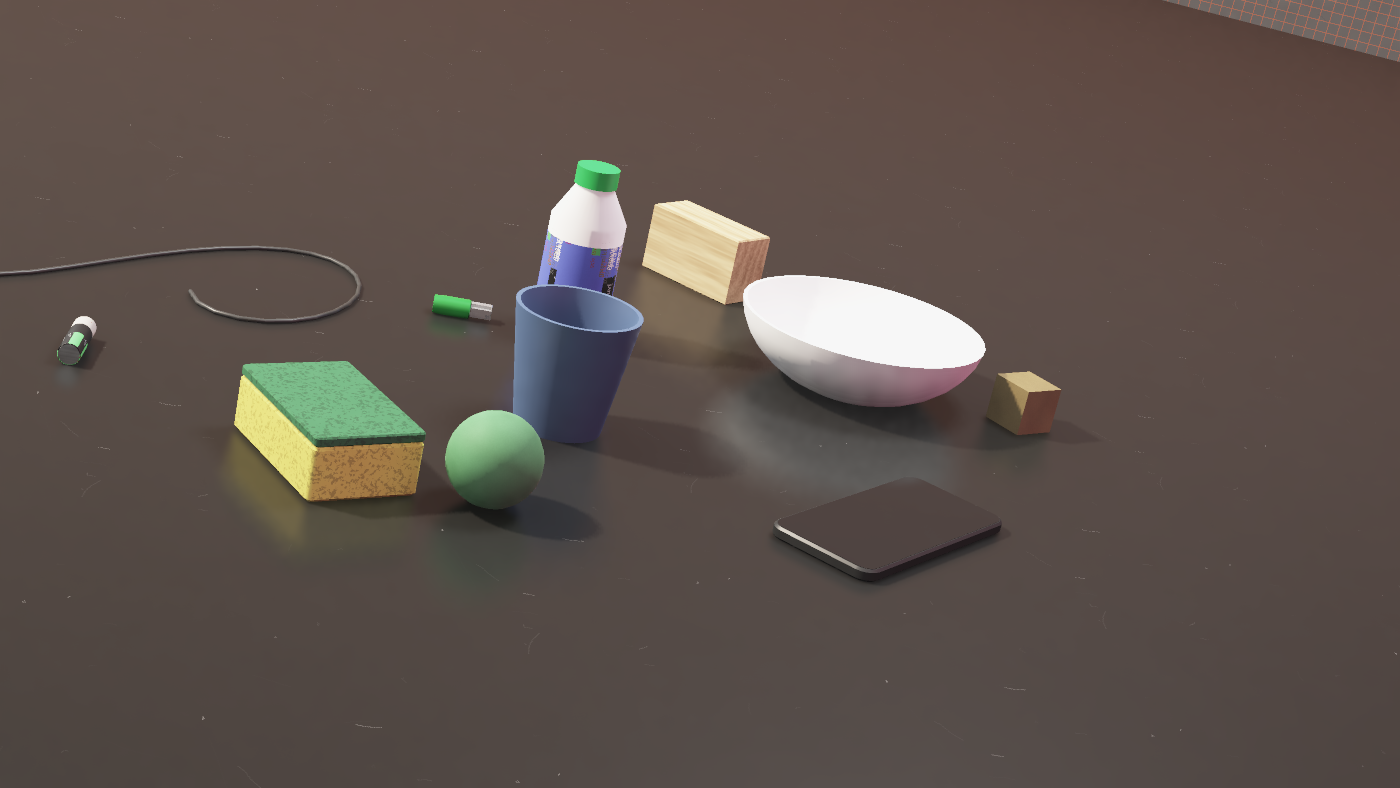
Q: Depth to the ball at [494, 459], please.
A: Approximately 1.29 m
Q: How long would a straight line from the bowl at [861, 335] to the bottle at [586, 232] be?
A: Approximately 0.25 m
Q: Depth reading at the bowl at [861, 335]?
A: Approximately 1.70 m
Q: Who's farther from the camera here, pixel [298, 337] or the block at [704, 251]?
A: The block at [704, 251]
Q: I need to know which of the bottle at [586, 232] and pixel [1001, 141] is farther from the camera.
A: Pixel [1001, 141]
